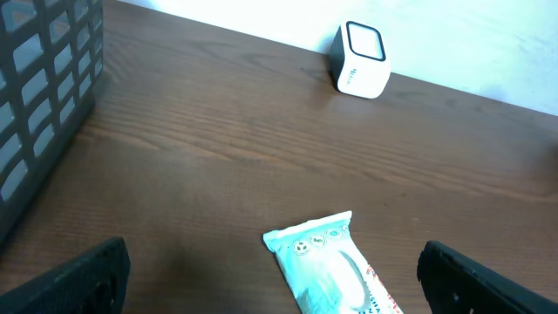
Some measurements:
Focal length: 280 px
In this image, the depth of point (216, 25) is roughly 21.0 inches.
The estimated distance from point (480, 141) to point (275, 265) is 19.4 inches.
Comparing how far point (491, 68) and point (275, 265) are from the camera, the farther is point (491, 68).
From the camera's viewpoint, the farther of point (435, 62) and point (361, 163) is point (435, 62).
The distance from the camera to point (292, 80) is 18.5 inches.
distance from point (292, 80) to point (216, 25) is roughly 7.7 inches
